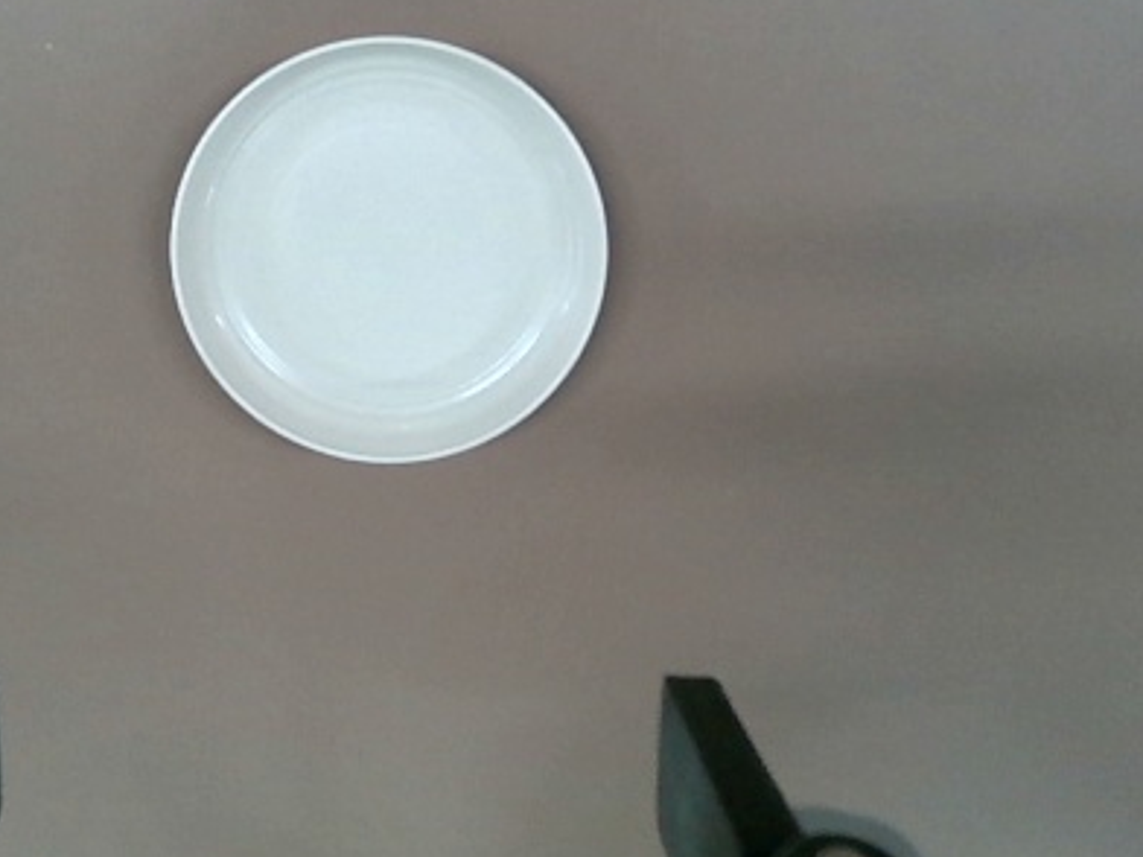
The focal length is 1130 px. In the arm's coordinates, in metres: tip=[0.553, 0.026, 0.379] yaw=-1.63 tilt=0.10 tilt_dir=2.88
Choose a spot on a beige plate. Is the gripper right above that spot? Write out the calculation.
Beige plate: pixel (389, 246)
Spot straight below the gripper: (397, 245)
Offset right in the image ≈ -0.004 m
Offset up in the image ≈ 0.000 m
Image right, in the arm's axes = (cos(yaw), sin(yaw)) = (cos(-1.63), sin(-1.63)) = (-0.059, -0.998)
Image up, in the arm's axes = (-sin(yaw), cos(yaw)) = (0.998, -0.059)
Move = offset right * image right + offset up * image up = -0.004 * (-0.059, -0.998) + 0.000 * (0.998, -0.059) = (0.000, 0.004) m
New position = tip + move = (0.553, 0.026) + (0.000, 0.004) = (0.553, 0.030) m
Distance to move = sqrt(0.000^2 + 0.004^2) = 0.004 m
Lined up (within 0.02 m)? 0.004 < 0.02, so yes
